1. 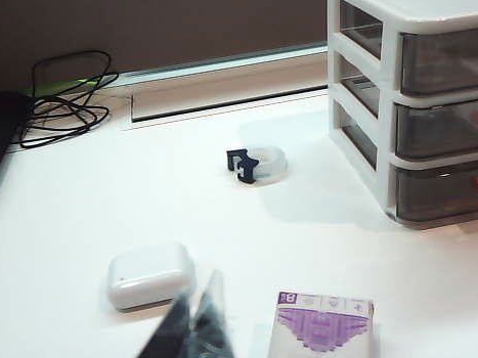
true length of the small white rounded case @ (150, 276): 2.2 inches
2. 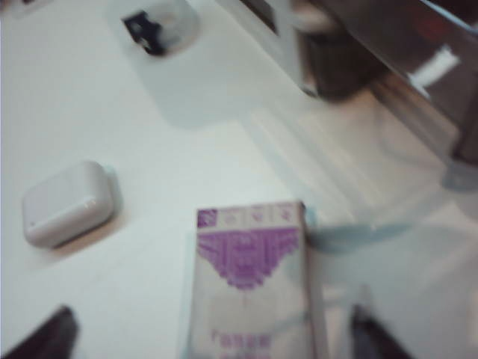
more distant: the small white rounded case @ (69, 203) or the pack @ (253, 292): the small white rounded case
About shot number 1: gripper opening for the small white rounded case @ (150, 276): 1.6 inches
